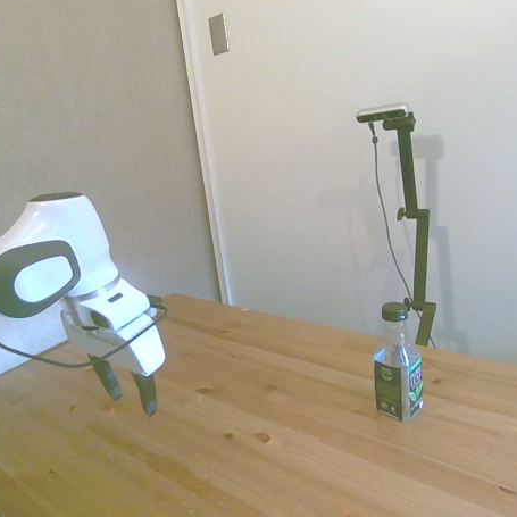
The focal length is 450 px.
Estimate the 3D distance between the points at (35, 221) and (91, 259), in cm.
8.3
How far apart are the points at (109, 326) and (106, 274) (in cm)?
7.2
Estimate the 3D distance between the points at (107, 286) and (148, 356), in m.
0.108
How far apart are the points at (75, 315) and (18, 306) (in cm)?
10.3
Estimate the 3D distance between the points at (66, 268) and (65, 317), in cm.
18.1
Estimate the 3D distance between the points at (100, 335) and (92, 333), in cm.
2.1
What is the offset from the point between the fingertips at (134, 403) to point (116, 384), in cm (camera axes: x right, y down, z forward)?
-3.4, -2.4, 1.9
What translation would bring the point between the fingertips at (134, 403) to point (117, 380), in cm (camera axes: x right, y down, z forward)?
-3.2, -3.1, 2.0
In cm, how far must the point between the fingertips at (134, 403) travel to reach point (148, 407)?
5.4
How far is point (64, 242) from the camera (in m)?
0.549
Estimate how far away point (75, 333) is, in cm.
69.3
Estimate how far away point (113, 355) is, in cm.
63.9
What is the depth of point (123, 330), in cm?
58.2
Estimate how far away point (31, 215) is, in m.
0.551
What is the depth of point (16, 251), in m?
0.510
